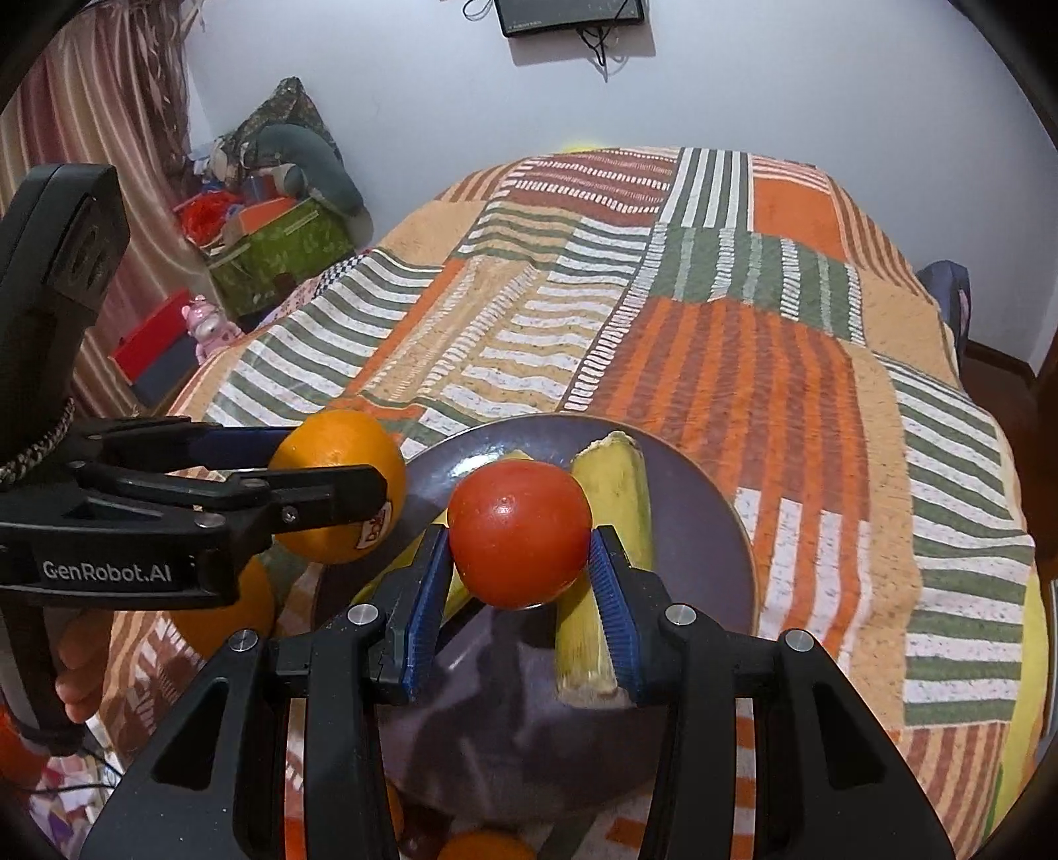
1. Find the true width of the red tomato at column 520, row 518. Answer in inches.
1.6 in
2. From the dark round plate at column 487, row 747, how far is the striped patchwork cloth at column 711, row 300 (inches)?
13.1 in
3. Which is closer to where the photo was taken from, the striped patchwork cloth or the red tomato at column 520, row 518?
the red tomato
